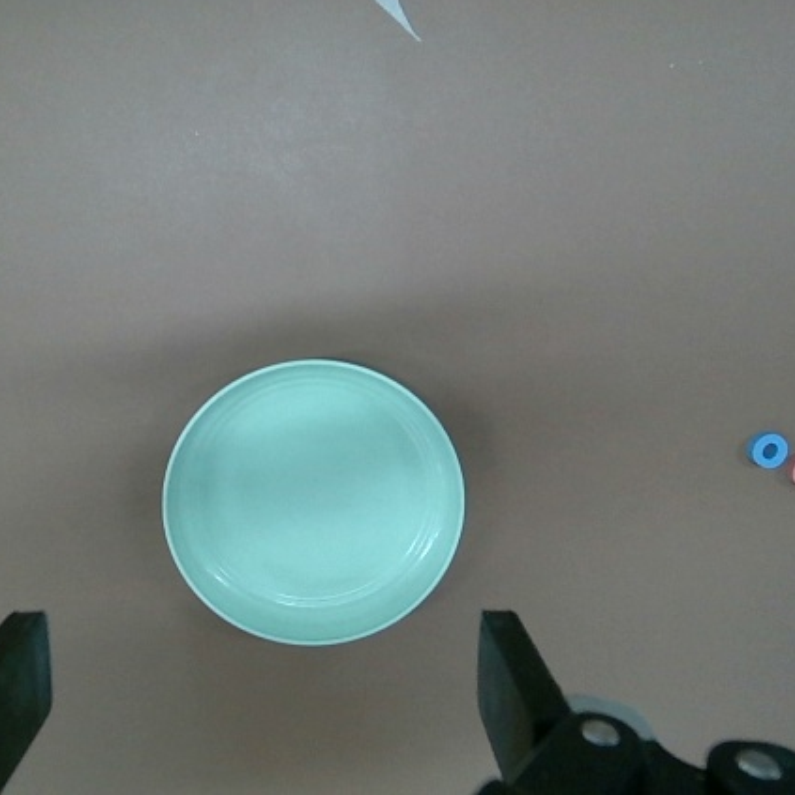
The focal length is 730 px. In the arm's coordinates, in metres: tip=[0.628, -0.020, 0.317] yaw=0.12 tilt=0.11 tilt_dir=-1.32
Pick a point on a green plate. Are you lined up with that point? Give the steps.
Green plate: at (316, 489)
Where the gripper would land: (288, 347)
Error right in the image ≈ 0.016 m
Error up in the image ≈ -0.099 m
Image right, in the arm's axes = (cos(yaw), sin(yaw)) = (cos(0.12), sin(0.12)) = (0.993, 0.120)
Image up, in the arm's axes = (-sin(yaw), cos(yaw)) = (-0.120, 0.993)
Move = error right × image right + error up × image up = 0.016 × (0.993, 0.120) + (-0.099) × (-0.120, 0.993) = (0.028, -0.096) m
Target = tip + move = (0.628, -0.020) + (0.028, -0.096) = (0.656, -0.116) m
Length of the move = √(0.028² + (-0.096)²) = 0.100 m
Lined up (within 0.02 m)? 0.100 ≥ 0.02, so no
